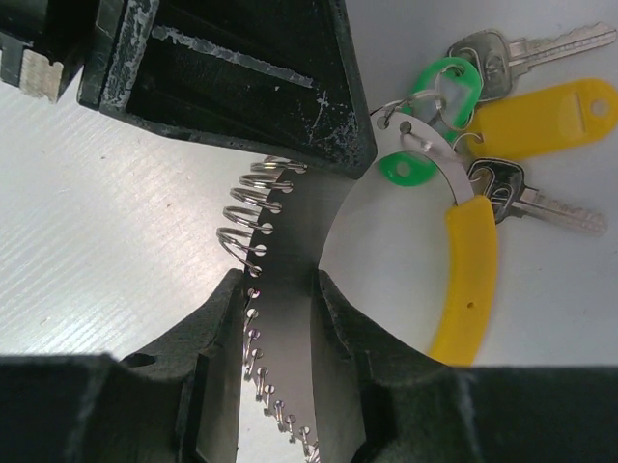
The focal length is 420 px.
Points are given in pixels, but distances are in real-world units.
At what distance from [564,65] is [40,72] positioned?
0.158 m

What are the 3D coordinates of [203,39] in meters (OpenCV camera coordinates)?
(-0.024, -0.044, 0.094)

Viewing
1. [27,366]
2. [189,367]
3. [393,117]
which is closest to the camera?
[27,366]

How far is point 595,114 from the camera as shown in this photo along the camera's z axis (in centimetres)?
14.5

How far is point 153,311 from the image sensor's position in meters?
0.188

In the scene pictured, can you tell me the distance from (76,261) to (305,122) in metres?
0.141

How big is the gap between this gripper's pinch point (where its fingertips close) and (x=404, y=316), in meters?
0.056

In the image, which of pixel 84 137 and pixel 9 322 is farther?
pixel 9 322

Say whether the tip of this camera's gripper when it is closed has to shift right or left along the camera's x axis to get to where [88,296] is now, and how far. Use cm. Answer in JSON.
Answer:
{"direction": "left", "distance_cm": 9.5}

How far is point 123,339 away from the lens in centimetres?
19.4

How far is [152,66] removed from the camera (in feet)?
0.300

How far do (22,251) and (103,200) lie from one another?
0.055m

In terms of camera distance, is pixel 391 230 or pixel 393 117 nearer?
pixel 393 117

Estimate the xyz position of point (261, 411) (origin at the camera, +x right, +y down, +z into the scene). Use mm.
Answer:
(-22, 82, 188)

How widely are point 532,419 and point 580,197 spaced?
14.6 cm

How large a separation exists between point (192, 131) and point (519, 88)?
11.6cm

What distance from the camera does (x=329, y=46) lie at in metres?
0.105

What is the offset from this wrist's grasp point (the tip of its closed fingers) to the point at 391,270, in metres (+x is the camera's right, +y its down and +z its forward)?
(0.044, -0.002, 0.018)

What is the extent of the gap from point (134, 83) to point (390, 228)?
0.353 ft

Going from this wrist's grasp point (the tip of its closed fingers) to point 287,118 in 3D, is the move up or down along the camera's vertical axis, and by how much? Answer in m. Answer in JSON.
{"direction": "up", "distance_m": 0.048}

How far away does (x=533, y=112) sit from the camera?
0.148 metres

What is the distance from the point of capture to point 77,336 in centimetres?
19.8

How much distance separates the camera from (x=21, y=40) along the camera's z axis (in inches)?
2.78

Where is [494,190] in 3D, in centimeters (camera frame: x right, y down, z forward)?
(6.7, -1.5, 15.3)

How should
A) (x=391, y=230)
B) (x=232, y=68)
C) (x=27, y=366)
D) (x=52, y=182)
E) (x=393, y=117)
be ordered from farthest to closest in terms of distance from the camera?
(x=52, y=182) → (x=391, y=230) → (x=393, y=117) → (x=232, y=68) → (x=27, y=366)

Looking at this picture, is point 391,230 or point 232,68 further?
point 391,230

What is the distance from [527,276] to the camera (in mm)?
160
